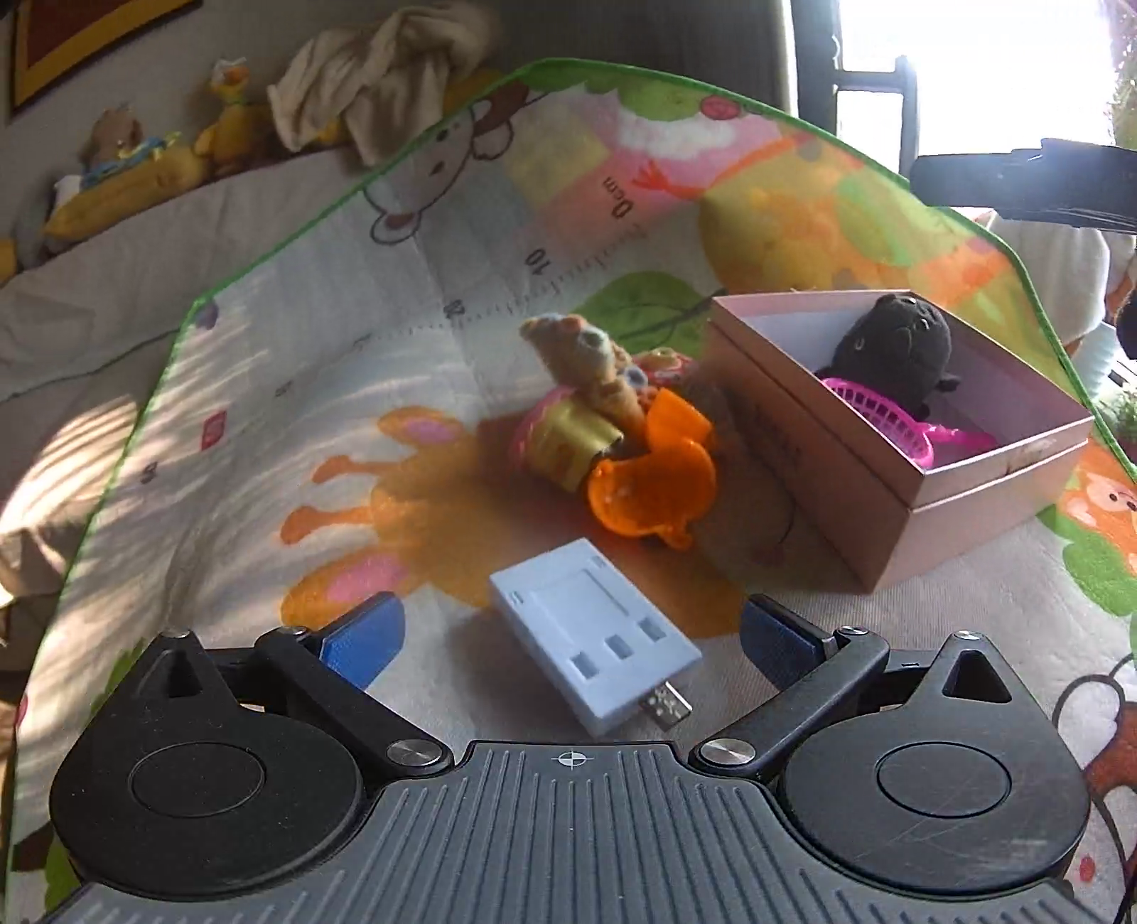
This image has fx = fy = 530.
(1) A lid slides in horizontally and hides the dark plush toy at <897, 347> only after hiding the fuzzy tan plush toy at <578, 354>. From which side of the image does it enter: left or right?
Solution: left
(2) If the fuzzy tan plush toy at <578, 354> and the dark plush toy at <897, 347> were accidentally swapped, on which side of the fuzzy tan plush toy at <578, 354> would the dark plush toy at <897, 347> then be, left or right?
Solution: left
